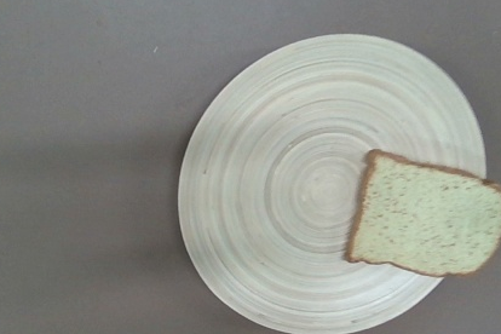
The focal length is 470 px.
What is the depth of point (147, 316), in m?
0.509
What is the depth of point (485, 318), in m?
0.576
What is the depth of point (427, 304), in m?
0.556
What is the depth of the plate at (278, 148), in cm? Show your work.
Physical span ≈ 29.5 cm
Edges: (265, 326), (387, 40)
Apparent span = √((387 - 265)² + (326 - 40)²) = 311 px
Distance = focal length × physical span / apparent span = 470 × 29.5 / 311 = 44.6 cm
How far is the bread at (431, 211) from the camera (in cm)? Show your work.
Physical span ≈ 10.8 cm
Edges: (418, 272), (441, 167)
Apparent span = √((441 - 418)² + (272 - 167)²) = 107 px
Distance = focal length × physical span / apparent span = 470 × 10.8 / 107 = 47.4 cm
